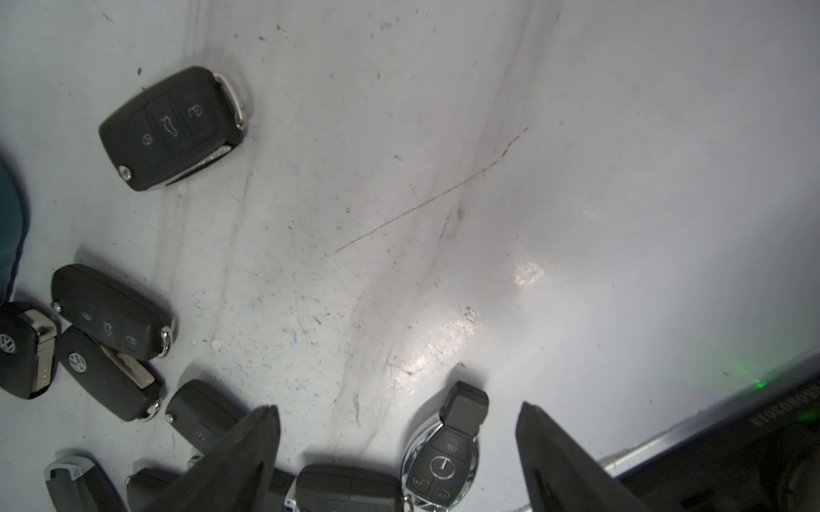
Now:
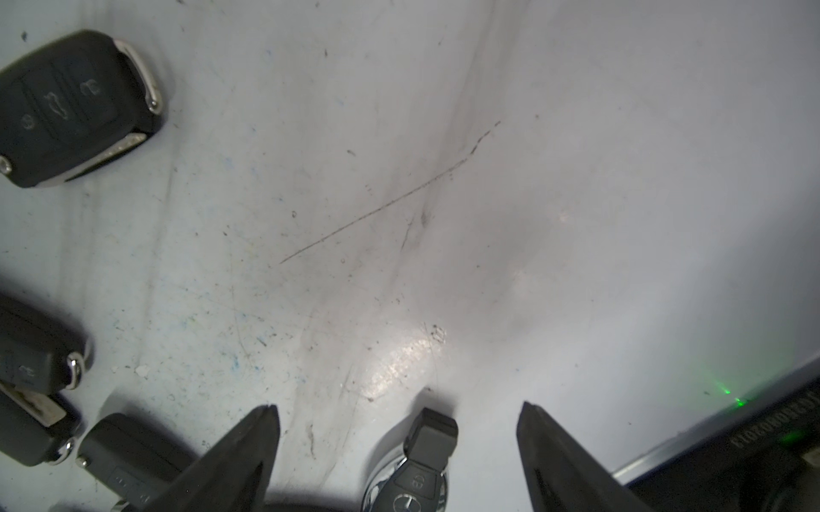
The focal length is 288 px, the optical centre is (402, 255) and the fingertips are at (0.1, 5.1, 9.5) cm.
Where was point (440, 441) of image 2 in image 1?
[473, 409]
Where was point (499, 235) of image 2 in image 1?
[526, 227]
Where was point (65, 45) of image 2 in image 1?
[179, 79]
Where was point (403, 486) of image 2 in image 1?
[439, 448]
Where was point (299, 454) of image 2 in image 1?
[346, 420]
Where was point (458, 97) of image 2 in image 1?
[491, 108]
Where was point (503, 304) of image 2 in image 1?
[530, 289]
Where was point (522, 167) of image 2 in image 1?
[547, 167]
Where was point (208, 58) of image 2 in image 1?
[282, 82]
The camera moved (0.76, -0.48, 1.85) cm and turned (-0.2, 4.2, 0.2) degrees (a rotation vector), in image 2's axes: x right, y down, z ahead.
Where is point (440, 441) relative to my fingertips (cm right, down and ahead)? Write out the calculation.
Match in image 1: (473, 409)
Lens distortion: small
Without the rotation = (473, 409) rotated by (0.2, -4.2, -0.2) degrees = (451, 405)
Parallax in y = 405 − 441 = -36 px
Pixels from centre = 405 − 255 = 150 px
Depth = (focal length × move down − pixels from centre × move ahead) ÷ parallax = (288 × (-0.48) − 150 × 1.85) ÷ (-36) = (-138.24 − 277.5) ÷ (-36) = -415.74 ÷ (-36) = 11.5 cm
Right of the camera ≈ 1.5 cm
Down from the camera ≈ 6.9 cm
Offset = (right, down, depth) − fingertips = (1.5, 6.9, 11.5) − (0.1, 5.1, 9.5) = (1.4, 1.8, 2.0) cm
Between the fingers? no
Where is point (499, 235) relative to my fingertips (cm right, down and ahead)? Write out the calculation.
Match in image 1: (526, 227)
Lens distortion: small
Without the rotation = (526, 227) rotated by (0.2, -4.2, -0.2) degrees = (502, 226)
Parallax in y = 226 − 235 = -9 px, too small to triangulate
Depth by eye ≈ 10.9 cm
Right of the camera = (x − centre x) × depth ÷ focal length = (499 − 402) × 10.9 ÷ 288 = 3.7 cm
Down from the camera = (y − centre y) × depth ÷ focal length = (235 − 255) × 10.9 ÷ 288 = -0.8 cm
Offset = (right, down, depth) − fingertips = (3.7, -0.8, 10.9) − (0.1, 5.1, 9.5) = (3.6, -5.9, 1.4) cm
Between the fingers? no
